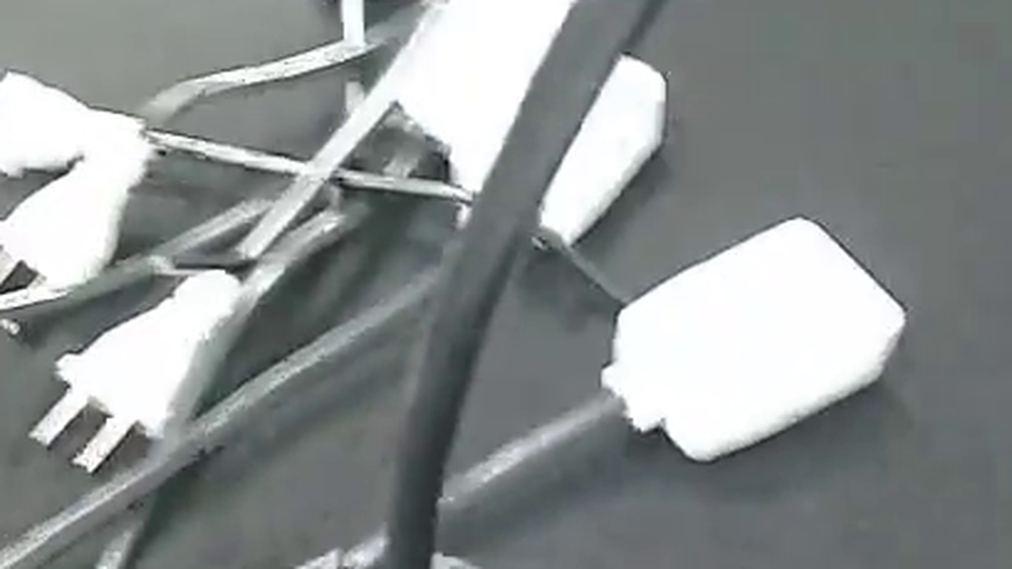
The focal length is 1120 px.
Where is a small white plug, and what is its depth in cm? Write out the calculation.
Location: (28, 124)
Edge pixels: (13, 175), (49, 88)
Size in pixels = sqrt((49 - 13)^2 + (175 - 88)^2) = 94 px
Actual size ≈ 2.3 cm
Depth = focal length * actual size / size in pixels = 1120 * 2.3 / 94 = 27.4 cm
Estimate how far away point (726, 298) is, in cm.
22.1
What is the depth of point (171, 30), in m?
0.306
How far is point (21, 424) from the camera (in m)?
0.237
